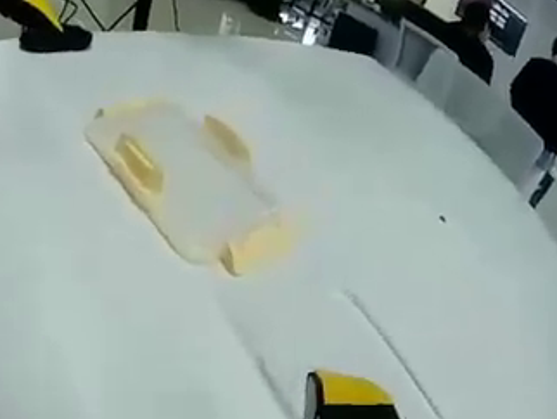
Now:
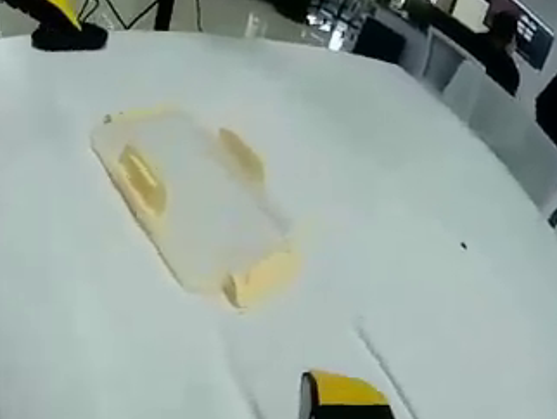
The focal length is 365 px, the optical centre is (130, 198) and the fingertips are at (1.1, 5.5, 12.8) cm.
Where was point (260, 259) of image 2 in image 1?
[250, 231]
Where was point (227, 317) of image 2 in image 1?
[224, 284]
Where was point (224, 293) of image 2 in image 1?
[221, 262]
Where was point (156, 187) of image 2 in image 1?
[153, 170]
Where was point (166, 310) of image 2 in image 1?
[169, 280]
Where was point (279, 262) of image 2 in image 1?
[269, 234]
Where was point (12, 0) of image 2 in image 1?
out of view
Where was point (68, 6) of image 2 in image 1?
[49, 9]
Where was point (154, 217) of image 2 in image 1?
[152, 196]
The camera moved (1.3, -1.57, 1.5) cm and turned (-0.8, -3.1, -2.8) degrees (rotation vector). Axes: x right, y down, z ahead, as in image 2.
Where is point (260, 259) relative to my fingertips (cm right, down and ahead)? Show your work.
Match in image 1: (250, 231)
Lens distortion: small
Corrected for the turn = (250, 231) rotated by (0.8, 3.1, 2.8) degrees = (270, 233)
Shift in y = 233 − 259 = -26 px
Pixels from centre = 233 − 198 = 35 px
Depth = (focal length × move down − pixels from centre × move ahead) / shift = (365 × (-1.57) − 35 × 1.5) / (-26) = (-573.05 − 52.5) / (-26) = -625.55 / (-26) = 24.1 cm
Right of the camera ≈ 9.0 cm
Down from the camera ≈ 4.3 cm
Offset = (right, down, depth) − fingertips = (9.0, 4.3, 24.1) − (1.1, 5.5, 12.8) = (7.9, -1.2, 11.3) cm
Is that point where the fingertips would close? no
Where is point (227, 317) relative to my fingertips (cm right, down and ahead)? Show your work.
Match in image 1: (224, 284)
Lens distortion: too large to triangulate
Estimated depth ≈ 21.1 cm
Right of the camera ≈ 6.0 cm
Down from the camera ≈ 7.4 cm
Offset = (right, down, depth) − fingertips = (6.0, 7.4, 21.1) − (1.1, 5.5, 12.8) = (4.9, 1.9, 8.3) cm
Is that point where the fingertips would close? no
